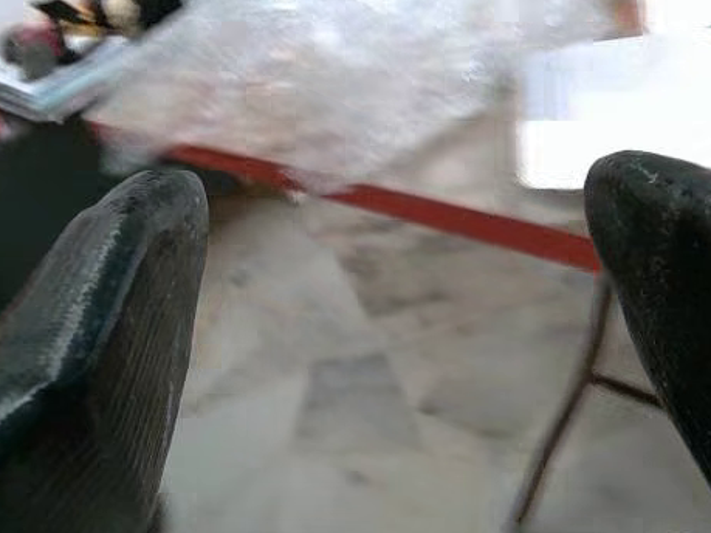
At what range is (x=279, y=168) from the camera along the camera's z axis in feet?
0.88

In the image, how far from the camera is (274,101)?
11.81 inches

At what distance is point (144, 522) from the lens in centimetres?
7.6

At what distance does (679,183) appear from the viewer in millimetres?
78

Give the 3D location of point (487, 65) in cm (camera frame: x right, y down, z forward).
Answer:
(5.5, -8.3, 25.8)

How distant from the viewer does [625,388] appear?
2.782 ft

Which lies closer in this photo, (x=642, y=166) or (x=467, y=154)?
(x=642, y=166)

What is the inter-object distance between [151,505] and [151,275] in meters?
0.03

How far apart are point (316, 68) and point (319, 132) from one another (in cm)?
5.0

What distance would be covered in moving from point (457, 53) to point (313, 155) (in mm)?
79

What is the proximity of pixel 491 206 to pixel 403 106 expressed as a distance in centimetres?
8.0

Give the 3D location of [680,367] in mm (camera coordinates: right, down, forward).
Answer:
(40, 12, 78)

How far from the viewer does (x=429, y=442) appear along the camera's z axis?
3.422 feet

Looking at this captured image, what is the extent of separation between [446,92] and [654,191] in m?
0.18

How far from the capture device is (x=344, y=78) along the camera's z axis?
0.28m

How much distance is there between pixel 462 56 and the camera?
0.27 m

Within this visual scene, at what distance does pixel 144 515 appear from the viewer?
0.247ft

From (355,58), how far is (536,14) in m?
0.08

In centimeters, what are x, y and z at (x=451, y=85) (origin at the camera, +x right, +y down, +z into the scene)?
(4.0, -7.4, 25.5)
